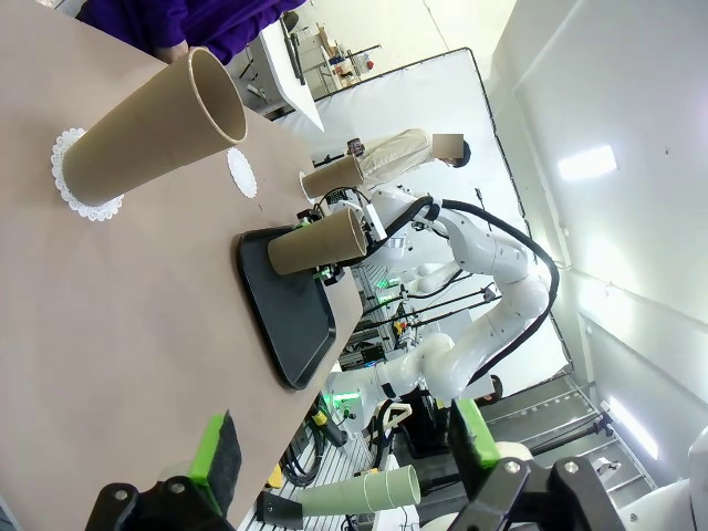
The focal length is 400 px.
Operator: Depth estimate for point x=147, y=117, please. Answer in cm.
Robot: I'd say 25.0 centimeters.
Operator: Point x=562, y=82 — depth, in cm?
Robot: 280.7 centimeters, roughly.
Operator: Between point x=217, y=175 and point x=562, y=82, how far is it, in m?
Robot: 3.358 meters or so.
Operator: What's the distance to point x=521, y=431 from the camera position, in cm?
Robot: Roughly 360.1 centimeters.
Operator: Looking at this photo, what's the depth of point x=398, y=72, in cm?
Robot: Approximately 413.9 centimeters.
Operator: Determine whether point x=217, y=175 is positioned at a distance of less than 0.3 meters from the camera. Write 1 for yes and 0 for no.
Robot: 0
